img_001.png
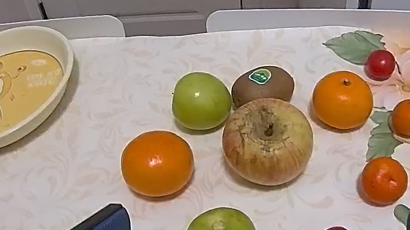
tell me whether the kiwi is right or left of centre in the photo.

Right

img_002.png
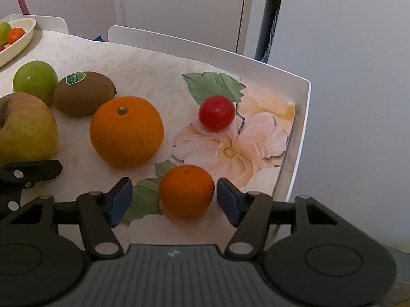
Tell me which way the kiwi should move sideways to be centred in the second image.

Right

